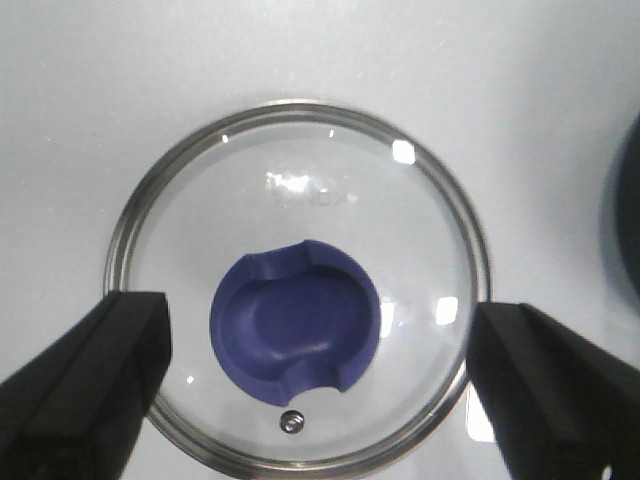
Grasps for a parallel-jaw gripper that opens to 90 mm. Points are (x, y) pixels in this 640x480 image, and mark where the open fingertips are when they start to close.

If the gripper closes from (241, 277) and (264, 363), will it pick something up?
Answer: No

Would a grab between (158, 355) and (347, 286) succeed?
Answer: No

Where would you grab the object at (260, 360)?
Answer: [[198, 290], [397, 324]]

